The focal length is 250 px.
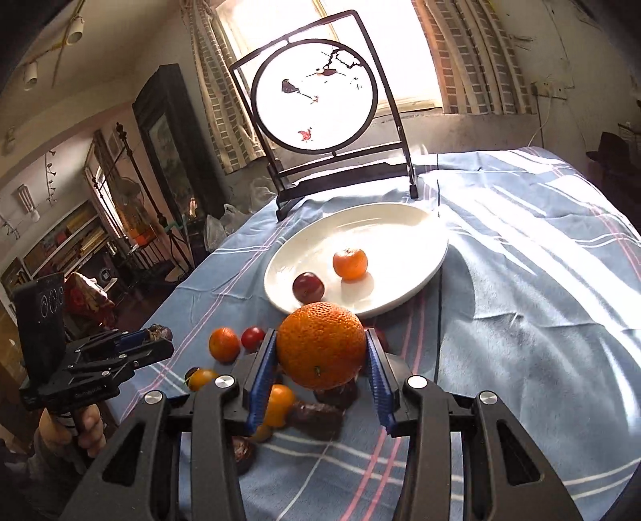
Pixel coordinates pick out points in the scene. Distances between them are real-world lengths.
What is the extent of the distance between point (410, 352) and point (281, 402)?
0.407 ft

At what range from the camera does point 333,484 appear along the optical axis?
5.21 inches

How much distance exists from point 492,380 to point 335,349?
0.149 m

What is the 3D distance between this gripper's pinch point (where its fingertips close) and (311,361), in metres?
0.025

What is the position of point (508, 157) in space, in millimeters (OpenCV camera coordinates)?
(527, -325, 489)

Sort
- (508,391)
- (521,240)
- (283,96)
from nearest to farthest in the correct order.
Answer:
(508,391), (521,240), (283,96)

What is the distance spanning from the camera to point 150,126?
1320mm

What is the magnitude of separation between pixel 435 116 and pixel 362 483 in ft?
4.212

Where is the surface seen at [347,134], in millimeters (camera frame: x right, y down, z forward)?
(59, -326, 513)

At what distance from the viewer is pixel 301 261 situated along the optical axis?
399mm

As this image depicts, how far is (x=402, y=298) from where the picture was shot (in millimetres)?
227

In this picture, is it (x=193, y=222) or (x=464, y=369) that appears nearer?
(x=464, y=369)

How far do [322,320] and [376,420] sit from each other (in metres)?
0.120

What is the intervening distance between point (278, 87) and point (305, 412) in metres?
0.630

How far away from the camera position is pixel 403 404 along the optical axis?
2.65 inches

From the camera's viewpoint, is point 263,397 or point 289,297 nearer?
point 263,397

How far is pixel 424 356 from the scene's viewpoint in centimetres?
20.1

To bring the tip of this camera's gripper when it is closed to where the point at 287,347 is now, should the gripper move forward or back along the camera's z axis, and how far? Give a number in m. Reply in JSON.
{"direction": "back", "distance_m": 0.018}

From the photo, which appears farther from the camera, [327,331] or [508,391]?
[508,391]

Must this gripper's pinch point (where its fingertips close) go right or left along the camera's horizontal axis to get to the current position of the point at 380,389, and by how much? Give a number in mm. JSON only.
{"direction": "right", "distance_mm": 20}

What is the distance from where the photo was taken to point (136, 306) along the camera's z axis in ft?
8.192

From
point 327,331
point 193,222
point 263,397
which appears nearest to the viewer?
point 263,397

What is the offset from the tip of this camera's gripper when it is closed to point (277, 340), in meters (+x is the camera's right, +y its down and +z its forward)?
(-0.023, -0.003, -0.012)

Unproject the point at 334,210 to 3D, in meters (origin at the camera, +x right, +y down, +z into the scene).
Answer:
(0.029, -0.144, 0.554)

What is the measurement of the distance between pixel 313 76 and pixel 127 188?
2.213 m

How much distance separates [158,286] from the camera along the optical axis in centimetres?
257.5

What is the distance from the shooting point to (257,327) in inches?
12.27
